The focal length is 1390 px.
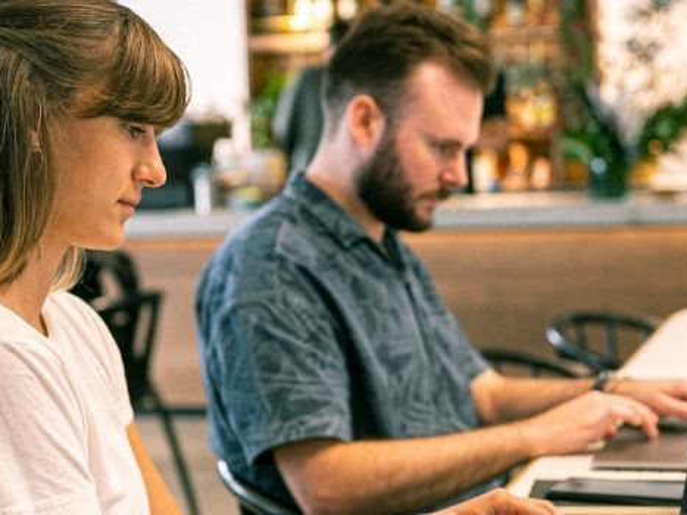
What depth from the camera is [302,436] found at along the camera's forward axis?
203cm

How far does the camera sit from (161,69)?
145cm

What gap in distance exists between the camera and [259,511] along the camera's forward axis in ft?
7.11

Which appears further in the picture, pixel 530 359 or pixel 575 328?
pixel 575 328

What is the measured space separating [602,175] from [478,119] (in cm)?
300

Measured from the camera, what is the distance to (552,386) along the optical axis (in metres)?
2.61

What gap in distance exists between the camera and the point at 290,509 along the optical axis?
2.16 meters

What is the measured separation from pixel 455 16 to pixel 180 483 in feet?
9.49

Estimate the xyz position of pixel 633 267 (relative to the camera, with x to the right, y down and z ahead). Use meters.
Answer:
(1.13, 0.04, 5.41)

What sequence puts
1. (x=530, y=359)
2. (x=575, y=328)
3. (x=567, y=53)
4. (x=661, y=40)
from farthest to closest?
(x=567, y=53)
(x=661, y=40)
(x=575, y=328)
(x=530, y=359)

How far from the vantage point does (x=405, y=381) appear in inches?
90.1

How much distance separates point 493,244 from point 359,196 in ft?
10.7

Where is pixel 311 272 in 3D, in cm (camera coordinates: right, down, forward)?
(-5, 2, 220)

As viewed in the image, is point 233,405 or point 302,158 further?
point 302,158

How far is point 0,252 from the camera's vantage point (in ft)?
4.43

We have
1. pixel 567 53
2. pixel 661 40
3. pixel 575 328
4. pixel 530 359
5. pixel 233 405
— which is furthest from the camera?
pixel 567 53

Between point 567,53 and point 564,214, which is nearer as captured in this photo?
point 564,214

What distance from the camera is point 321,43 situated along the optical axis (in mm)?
9175

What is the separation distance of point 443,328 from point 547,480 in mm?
685

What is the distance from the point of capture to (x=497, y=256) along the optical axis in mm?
5600

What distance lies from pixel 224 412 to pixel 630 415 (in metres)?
0.64

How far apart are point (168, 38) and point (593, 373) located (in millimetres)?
6378

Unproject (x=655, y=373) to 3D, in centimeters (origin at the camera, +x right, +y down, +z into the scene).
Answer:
(61, 23, 273)
